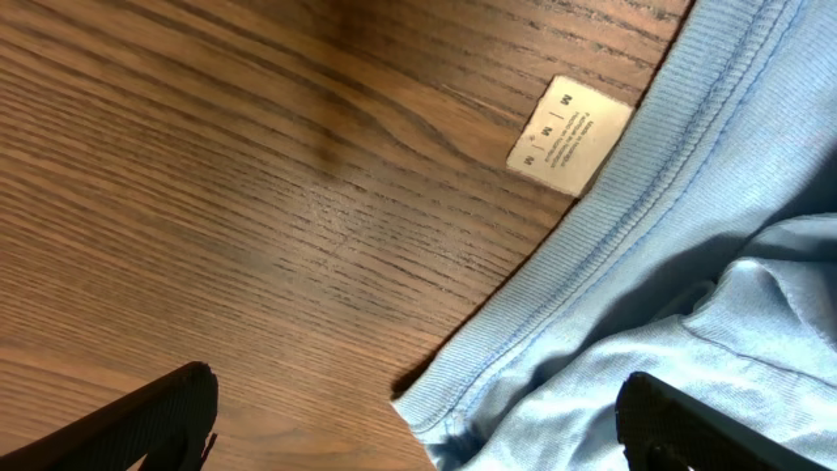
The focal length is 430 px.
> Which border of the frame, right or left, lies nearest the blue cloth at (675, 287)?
Right
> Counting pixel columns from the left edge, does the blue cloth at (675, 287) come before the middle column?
No
